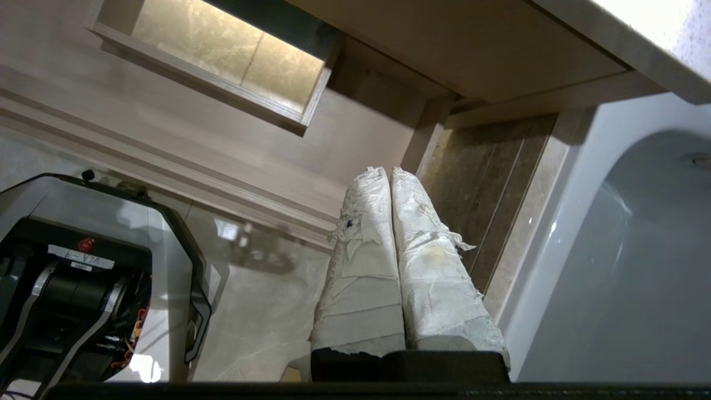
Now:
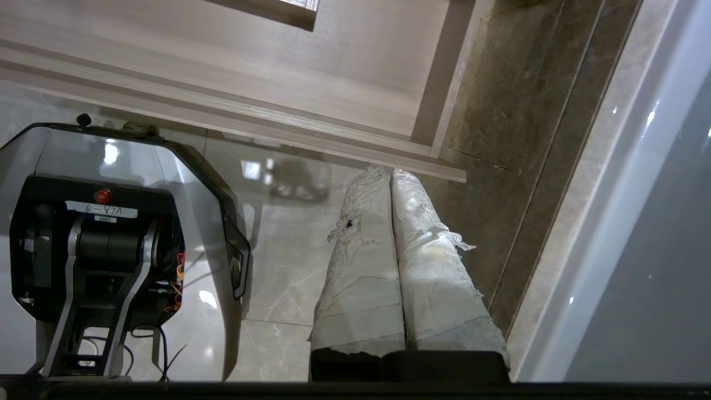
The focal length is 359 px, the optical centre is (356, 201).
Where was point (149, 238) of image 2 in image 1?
[116, 290]
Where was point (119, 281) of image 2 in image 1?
[68, 332]
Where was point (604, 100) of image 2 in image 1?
[514, 227]
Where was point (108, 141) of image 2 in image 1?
[105, 197]
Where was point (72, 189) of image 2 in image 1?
[59, 235]
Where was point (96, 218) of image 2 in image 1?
[73, 264]
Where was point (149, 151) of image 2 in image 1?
[141, 211]
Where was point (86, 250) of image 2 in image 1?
[51, 292]
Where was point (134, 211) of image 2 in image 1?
[111, 262]
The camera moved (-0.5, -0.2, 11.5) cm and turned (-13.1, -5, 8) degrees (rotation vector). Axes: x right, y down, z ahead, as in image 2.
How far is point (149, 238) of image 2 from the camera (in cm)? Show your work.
In image 1: (116, 290)
Lens distortion: small
Corrected for the turn = (116, 290) rotated by (13.1, 5, -8) degrees = (174, 232)
Parallax in x = 174 − 149 = 25 px
Pixels from centre = 174 − 356 = -182 px
Depth = (focal length × move right − pixels from centre × move ahead) / parallax = (359 × (-0.5) − (-182) × 11.5) / 25 = (-179.5 − (-2093)) / 25 = 1913.5 / 25 = 76.5 cm
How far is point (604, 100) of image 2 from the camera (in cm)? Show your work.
In image 1: (514, 227)
Lens distortion: small
Corrected for the turn = (514, 227) rotated by (13.1, 5, -8) degrees = (552, 118)
Parallax in x = 552 − 604 = -52 px
Pixels from centre = 552 − 356 = 196 px
Depth = (focal length × move right − pixels from centre × move ahead) / parallax = (359 × (-0.5) − 196 × 11.5) / (-52) = (-179.5 − 2254) / (-52) = -2433.5 / (-52) = 46.8 cm
